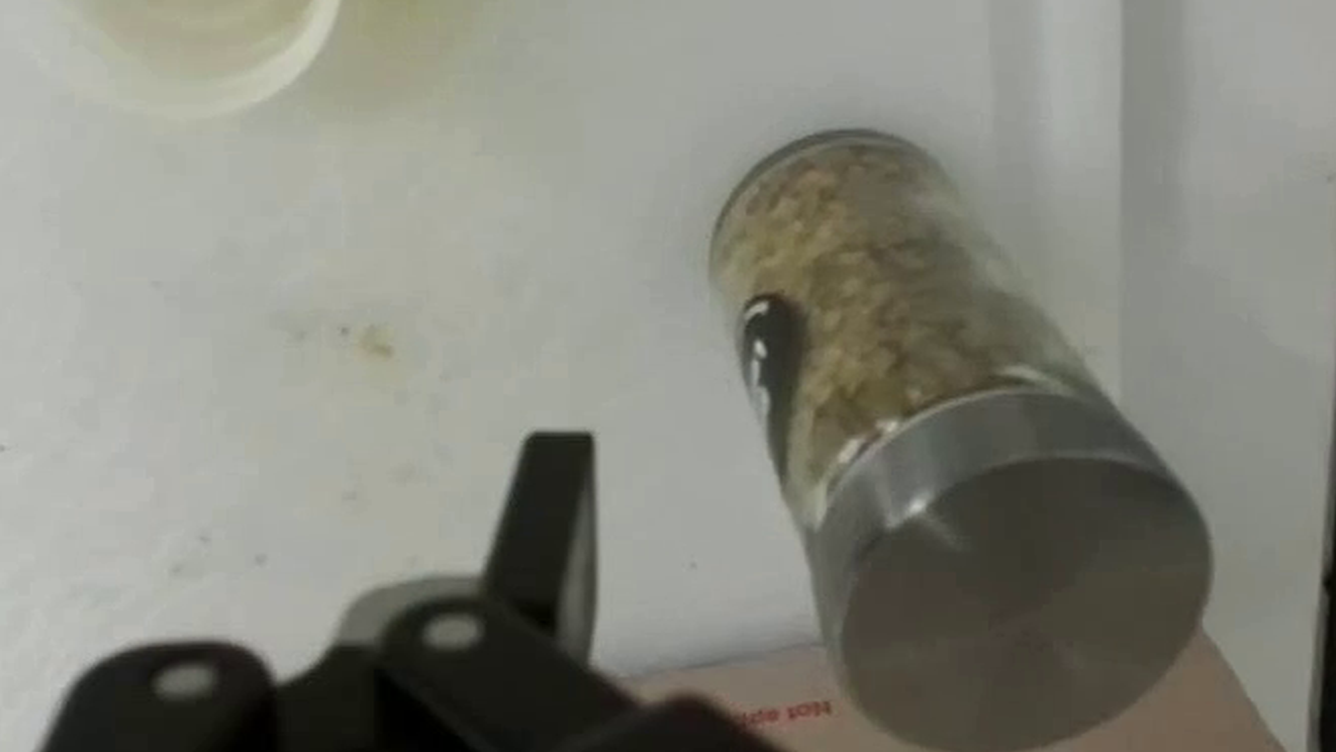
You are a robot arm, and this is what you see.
What's the minimum gripper opening that fits around the spice jar located at (x=997, y=518)? Around 4.0 centimeters
